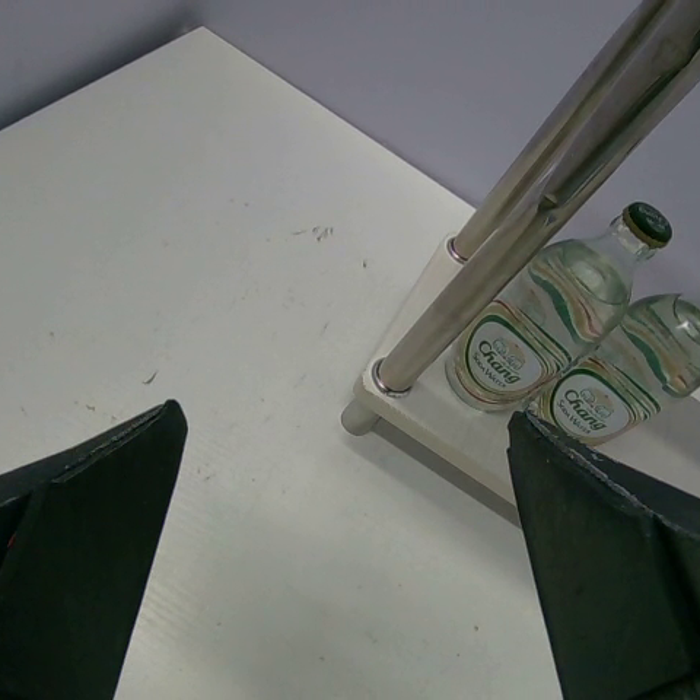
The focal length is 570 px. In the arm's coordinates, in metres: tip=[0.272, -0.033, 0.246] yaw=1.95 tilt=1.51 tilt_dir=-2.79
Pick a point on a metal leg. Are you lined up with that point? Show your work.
Metal leg: pixel (668, 44)
Going straight down, the gripper lands at: (185, 600)
Error right in the image ≈ 0.085 m
Error up in the image ≈ 0.131 m
Image right, in the arm's axes = (cos(yaw), sin(yaw)) = (cos(1.95), sin(1.95)) = (-0.370, 0.929)
Image up, in the arm's axes = (-sin(yaw), cos(yaw)) = (-0.929, -0.370)
Move = error right × image right + error up × image up = 0.085 × (-0.370, 0.929) + 0.131 × (-0.929, -0.370) = (-0.153, 0.030) m
Target = tip + move = (0.272, -0.033) + (-0.153, 0.030) = (0.119, -0.003) m
Distance to move = √((-0.153)² + 0.030²) = 0.156 m
Lined up (within 0.02 m)? 0.156 ≥ 0.02, so no
